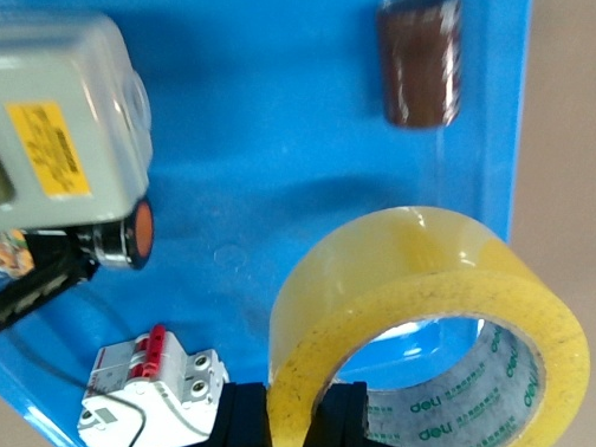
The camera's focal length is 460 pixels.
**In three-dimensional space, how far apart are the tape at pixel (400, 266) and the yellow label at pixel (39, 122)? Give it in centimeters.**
10.6 cm

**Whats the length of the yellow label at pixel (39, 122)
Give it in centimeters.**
2.8 cm

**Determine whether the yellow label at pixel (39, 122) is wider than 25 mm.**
no

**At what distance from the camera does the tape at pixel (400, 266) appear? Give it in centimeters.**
12.2 cm

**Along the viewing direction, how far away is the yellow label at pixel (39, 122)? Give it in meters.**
0.125 m

